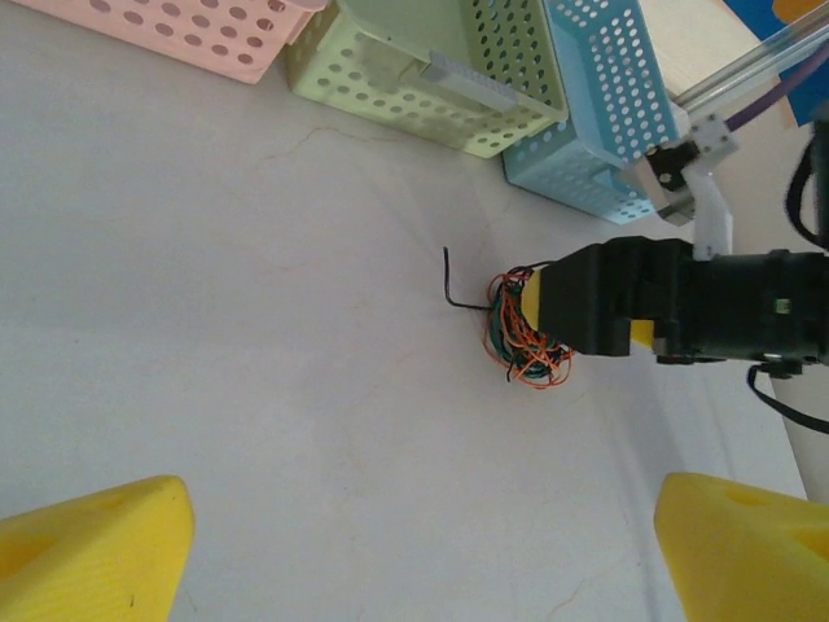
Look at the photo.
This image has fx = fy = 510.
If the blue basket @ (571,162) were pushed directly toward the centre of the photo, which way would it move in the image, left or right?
left
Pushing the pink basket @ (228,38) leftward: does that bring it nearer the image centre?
no
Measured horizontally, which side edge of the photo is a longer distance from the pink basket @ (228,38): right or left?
right
